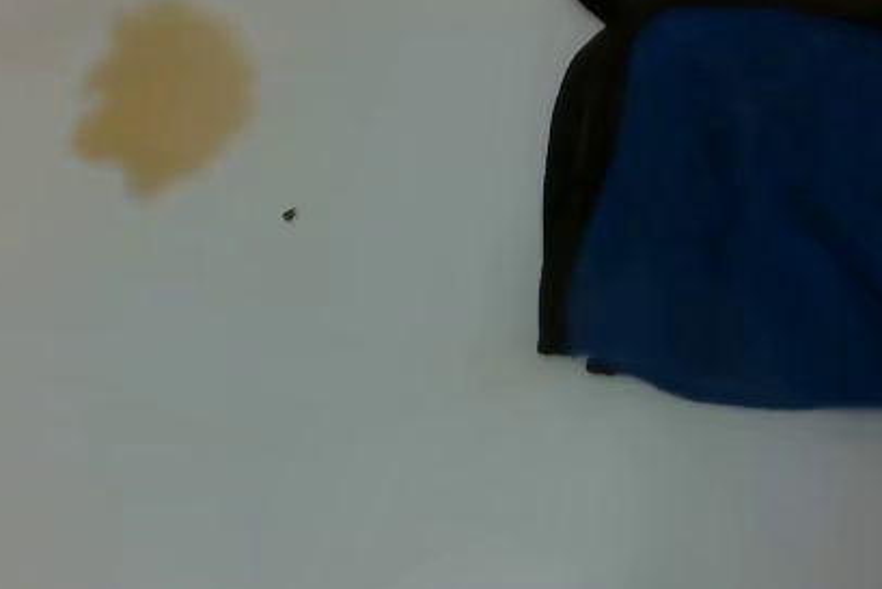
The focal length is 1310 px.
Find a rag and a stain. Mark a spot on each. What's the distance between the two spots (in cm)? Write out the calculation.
Rag: pixel (779, 193), depth ≈ 35.8 cm
Stain: pixel (162, 91), depth ≈ 40.5 cm
Difference in the image plane ≈ 18.0 cm
Depth difference = 40.5 − 35.8 = 4.7 cm
Straight-line distance = √(difference in the image plane² + depth difference²) = √(18.0² + 4.7²) = 18.6 cm
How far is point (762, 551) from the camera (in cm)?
35.2
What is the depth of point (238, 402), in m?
0.382
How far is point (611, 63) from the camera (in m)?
0.374
